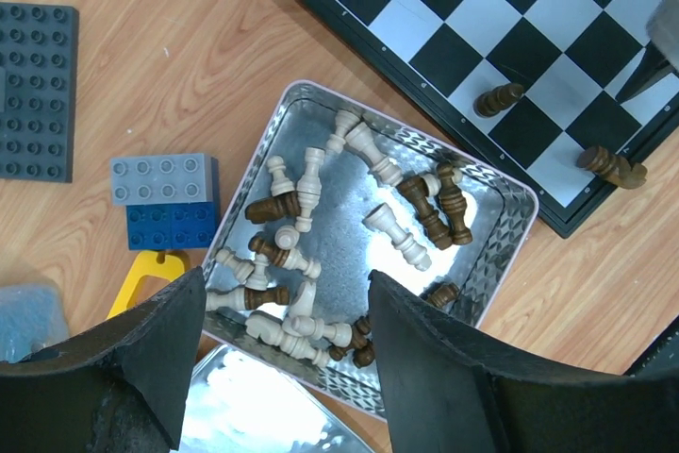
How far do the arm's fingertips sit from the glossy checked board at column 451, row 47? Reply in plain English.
I estimate 211 mm.
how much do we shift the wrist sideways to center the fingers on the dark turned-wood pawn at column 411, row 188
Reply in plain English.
About 83 mm to the right.
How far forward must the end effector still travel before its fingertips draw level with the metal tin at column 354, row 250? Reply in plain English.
Something like 96 mm.
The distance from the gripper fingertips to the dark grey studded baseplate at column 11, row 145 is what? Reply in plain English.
About 270 mm from the dark grey studded baseplate at column 11, row 145.
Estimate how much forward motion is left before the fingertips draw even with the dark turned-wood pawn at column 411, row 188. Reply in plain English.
115 mm.
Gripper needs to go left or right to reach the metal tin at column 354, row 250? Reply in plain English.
Right, as far as I can tell.
